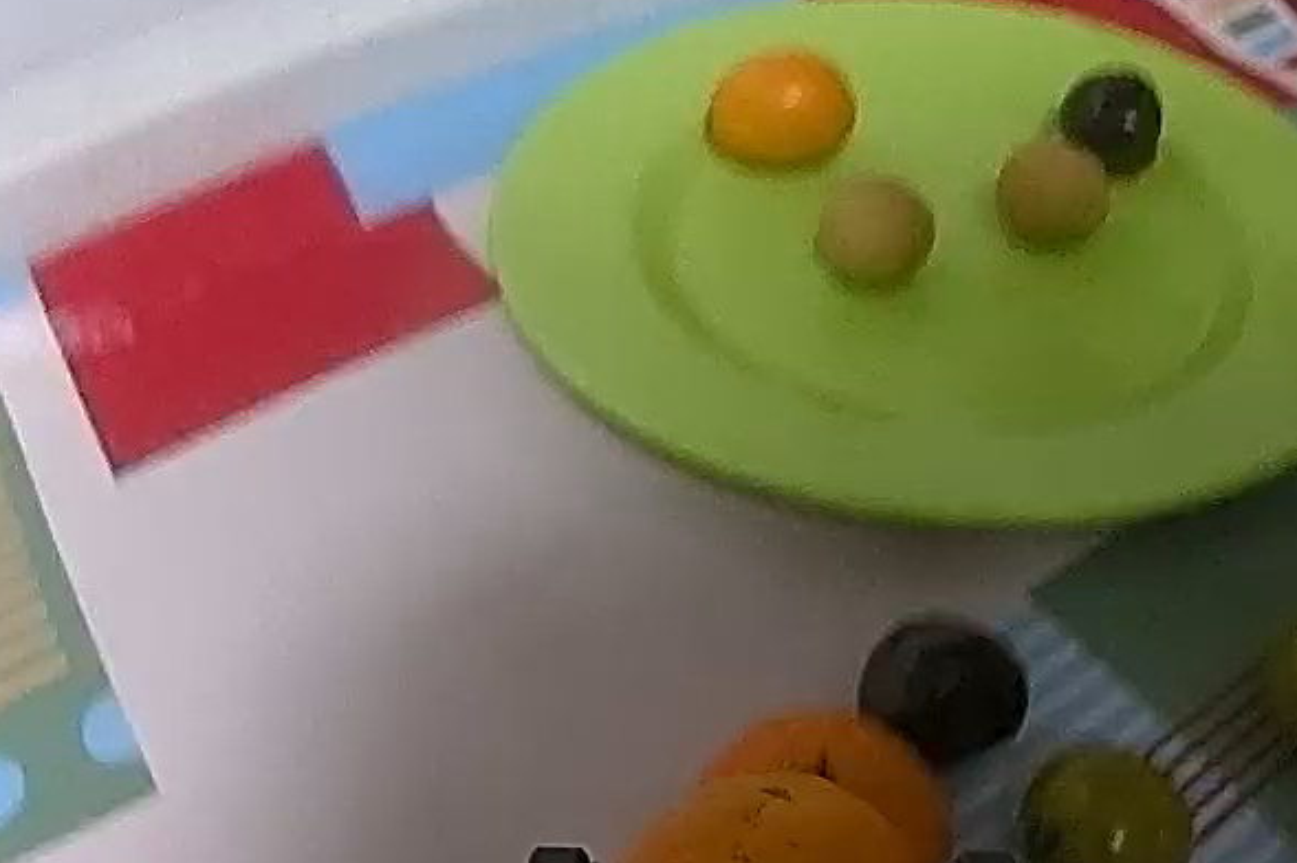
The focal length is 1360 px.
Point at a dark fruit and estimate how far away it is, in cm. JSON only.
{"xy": [936, 685], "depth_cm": 21.8}
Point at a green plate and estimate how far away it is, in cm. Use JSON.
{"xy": [1157, 368], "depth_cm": 29.7}
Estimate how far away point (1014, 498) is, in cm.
25.1
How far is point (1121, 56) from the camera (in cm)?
37.2
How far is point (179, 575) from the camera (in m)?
0.260
